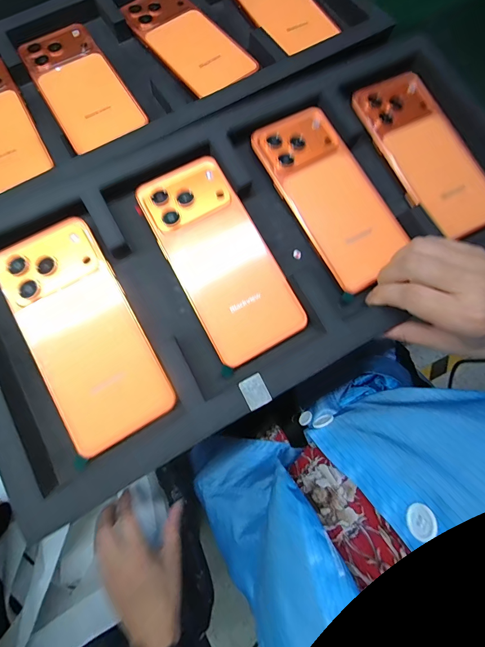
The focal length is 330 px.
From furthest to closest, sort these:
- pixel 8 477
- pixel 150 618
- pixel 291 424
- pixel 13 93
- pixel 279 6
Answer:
pixel 291 424 → pixel 150 618 → pixel 279 6 → pixel 13 93 → pixel 8 477

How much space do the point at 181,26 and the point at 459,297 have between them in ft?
1.22

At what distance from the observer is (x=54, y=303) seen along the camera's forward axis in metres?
0.24

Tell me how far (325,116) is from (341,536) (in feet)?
1.10

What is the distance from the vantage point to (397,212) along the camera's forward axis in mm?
288

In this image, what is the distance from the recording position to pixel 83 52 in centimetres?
28.6

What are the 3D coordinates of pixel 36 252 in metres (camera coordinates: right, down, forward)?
(-0.158, -0.057, 0.236)

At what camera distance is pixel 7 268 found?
233mm

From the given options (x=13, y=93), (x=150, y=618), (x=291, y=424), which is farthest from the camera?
(x=291, y=424)

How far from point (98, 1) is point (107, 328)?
349mm

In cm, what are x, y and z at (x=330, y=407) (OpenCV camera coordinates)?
(10.6, 9.5, 45.3)

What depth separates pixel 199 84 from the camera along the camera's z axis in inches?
11.33

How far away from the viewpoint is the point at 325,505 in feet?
0.95

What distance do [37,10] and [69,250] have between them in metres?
0.29

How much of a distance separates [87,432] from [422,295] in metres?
0.25

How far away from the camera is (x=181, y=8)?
0.31 m

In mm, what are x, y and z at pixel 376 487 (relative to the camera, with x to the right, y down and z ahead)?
(93, 111, 275)

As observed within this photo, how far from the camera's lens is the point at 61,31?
290mm

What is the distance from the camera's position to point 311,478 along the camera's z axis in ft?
1.02

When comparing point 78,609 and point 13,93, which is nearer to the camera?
point 13,93

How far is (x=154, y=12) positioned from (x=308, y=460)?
0.48 metres

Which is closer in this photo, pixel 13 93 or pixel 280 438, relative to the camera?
pixel 13 93
